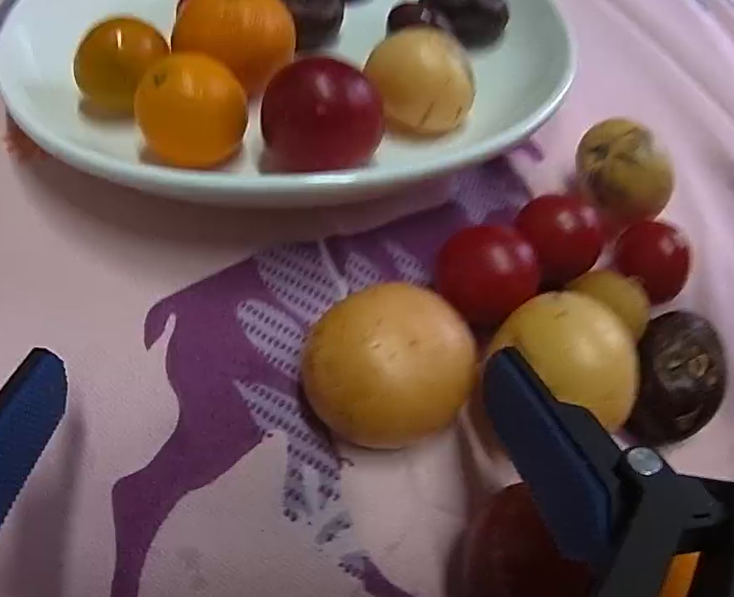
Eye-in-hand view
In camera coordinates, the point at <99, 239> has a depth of 6 inches.
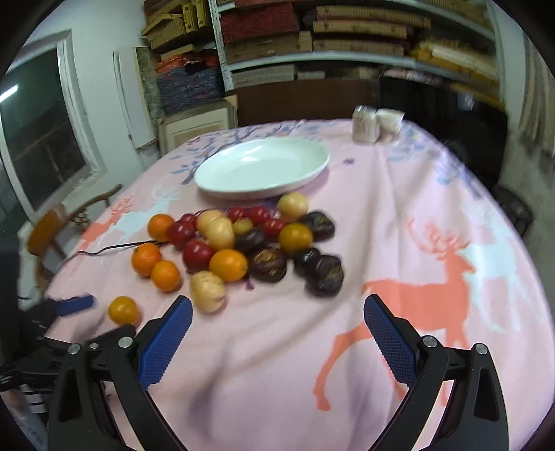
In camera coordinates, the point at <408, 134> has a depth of 20 inches.
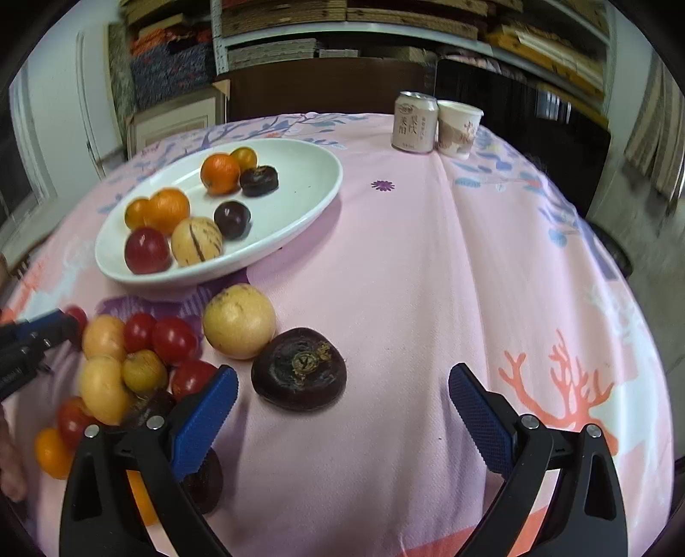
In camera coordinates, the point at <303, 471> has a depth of 4 inches.
